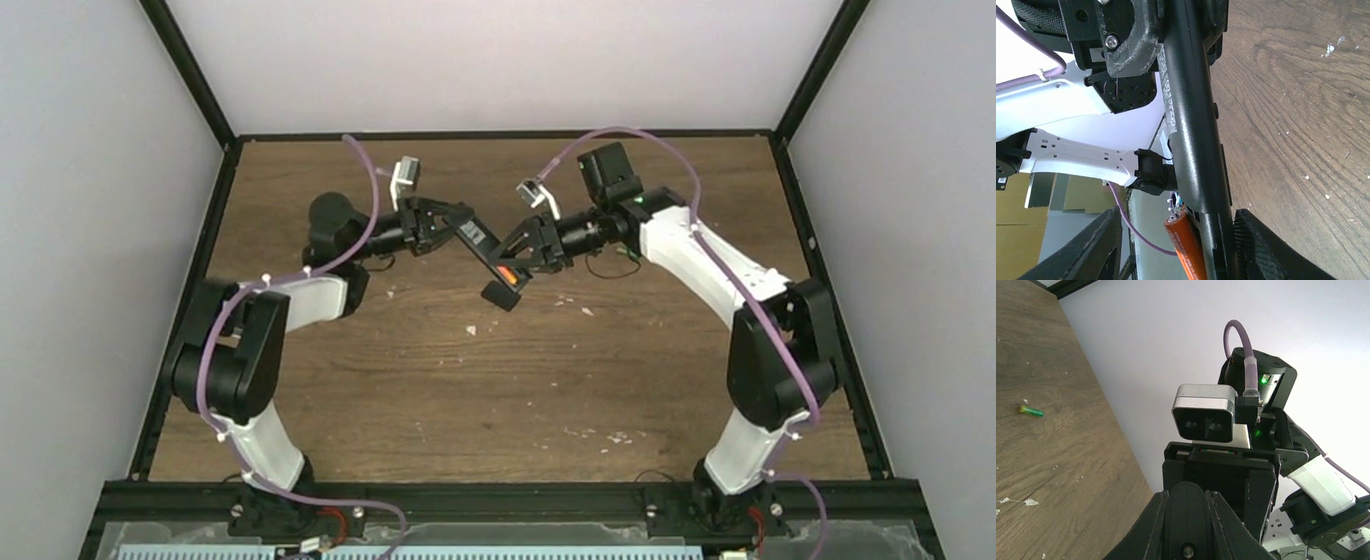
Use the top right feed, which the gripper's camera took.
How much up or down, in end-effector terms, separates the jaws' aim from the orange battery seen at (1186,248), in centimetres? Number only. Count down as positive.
+0.1
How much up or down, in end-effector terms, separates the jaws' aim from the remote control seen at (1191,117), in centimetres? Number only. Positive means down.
-4.8
